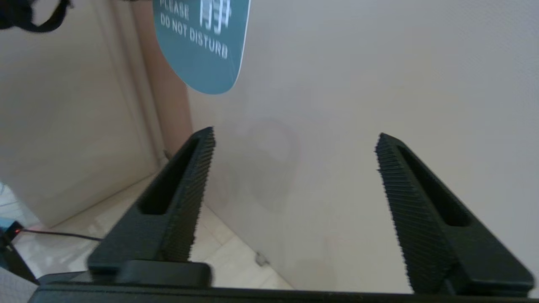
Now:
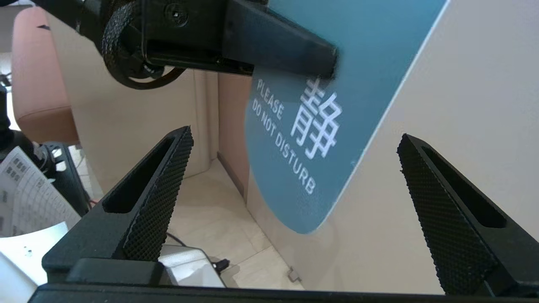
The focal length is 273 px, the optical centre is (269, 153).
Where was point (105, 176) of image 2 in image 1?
[37, 199]
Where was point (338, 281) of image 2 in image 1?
[302, 256]
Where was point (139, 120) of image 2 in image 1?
[64, 131]
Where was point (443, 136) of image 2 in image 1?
[367, 104]
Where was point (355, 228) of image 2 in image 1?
[306, 204]
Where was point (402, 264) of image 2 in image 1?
[353, 231]
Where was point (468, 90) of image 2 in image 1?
[380, 54]
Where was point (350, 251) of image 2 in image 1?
[307, 226]
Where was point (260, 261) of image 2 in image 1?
[226, 253]
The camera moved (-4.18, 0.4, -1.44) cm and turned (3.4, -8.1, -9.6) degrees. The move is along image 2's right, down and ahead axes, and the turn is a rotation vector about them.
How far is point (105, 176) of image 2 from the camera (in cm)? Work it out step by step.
Match in image 1: (37, 199)
Lens distortion: small
Corrected for the turn = (37, 199) rotated by (-3.4, 8.1, 9.6) degrees = (90, 177)
Disparity in x = 90 - 105 = -15 px
Pixels from centre = 90 - 269 = -179 px
Depth = (focal length × move right - pixels from centre × move ahead) / disparity = (273 × (-4.18) - (-179) × (-1.44)) / (-15) = (-1141.14 - 257.76) / (-15) = -1398.9 / (-15) = 93.3 cm
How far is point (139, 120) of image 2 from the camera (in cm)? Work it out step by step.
Match in image 1: (64, 131)
Lens distortion: small
Corrected for the turn = (64, 131) rotated by (-3.4, 8.1, 9.6) degrees = (124, 121)
Disparity in x = 124 - 139 = -15 px
Pixels from centre = 124 - 269 = -145 px
Depth = (focal length × move right - pixels from centre × move ahead) / disparity = (273 × (-4.18) - (-145) × (-1.44)) / (-15) = (-1141.14 - 208.8) / (-15) = -1349.94 / (-15) = 90.0 cm
